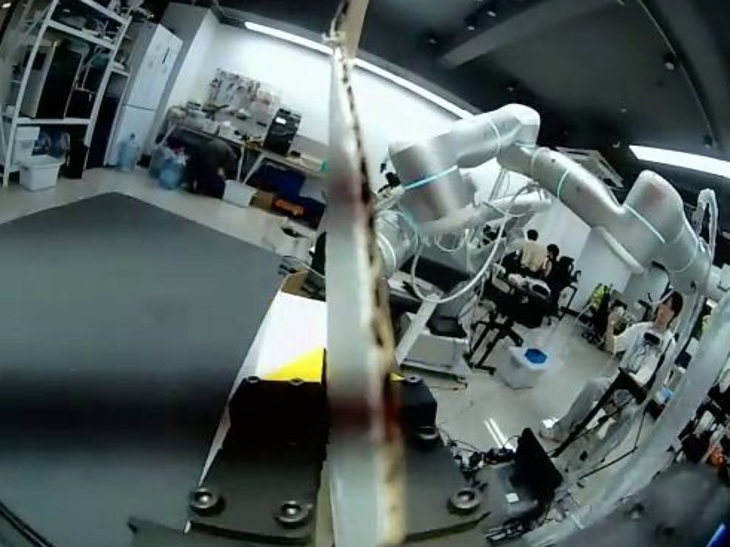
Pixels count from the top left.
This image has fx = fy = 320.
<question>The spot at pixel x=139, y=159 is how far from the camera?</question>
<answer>Roughly 3.35 m.</answer>
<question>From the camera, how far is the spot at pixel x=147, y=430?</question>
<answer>The depth is 0.19 m.</answer>
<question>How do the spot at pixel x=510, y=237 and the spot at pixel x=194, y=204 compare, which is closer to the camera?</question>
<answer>The closer one is the spot at pixel x=510, y=237.</answer>
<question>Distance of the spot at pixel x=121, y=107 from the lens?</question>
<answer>Estimated at 2.45 m.</answer>
